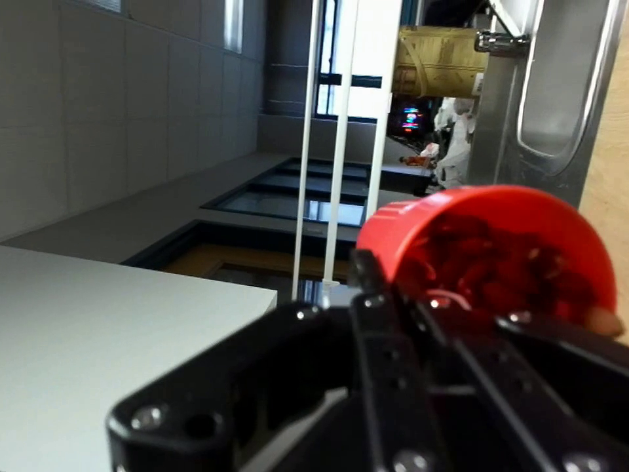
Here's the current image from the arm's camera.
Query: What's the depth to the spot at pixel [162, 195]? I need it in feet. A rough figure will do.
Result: 10 ft
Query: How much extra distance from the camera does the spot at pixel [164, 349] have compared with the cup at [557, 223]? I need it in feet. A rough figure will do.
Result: 2 ft
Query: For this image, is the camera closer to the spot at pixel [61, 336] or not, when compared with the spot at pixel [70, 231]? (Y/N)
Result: Y
